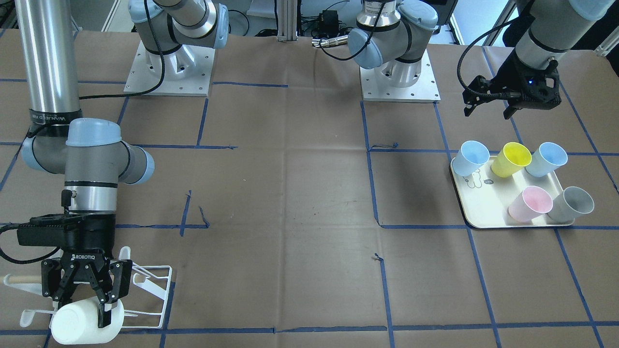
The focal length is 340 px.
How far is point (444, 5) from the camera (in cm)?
205.7
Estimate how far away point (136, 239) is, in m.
0.822
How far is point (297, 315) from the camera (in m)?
0.748
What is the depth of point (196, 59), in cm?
110.4
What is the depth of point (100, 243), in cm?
53.3
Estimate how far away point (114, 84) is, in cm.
106.4
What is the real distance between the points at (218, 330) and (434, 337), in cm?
47.3
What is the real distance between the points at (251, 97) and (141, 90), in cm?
34.1
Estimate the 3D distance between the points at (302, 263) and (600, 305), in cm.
71.2
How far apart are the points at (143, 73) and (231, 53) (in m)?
0.289
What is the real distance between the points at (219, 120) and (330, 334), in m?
0.665
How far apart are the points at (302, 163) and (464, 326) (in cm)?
55.9
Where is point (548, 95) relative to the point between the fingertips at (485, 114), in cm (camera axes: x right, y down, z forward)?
1.2, 0.2, -18.3
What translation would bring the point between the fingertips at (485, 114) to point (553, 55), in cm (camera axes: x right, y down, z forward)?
1.0, -6.1, -19.8
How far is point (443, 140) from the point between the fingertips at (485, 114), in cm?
25.7
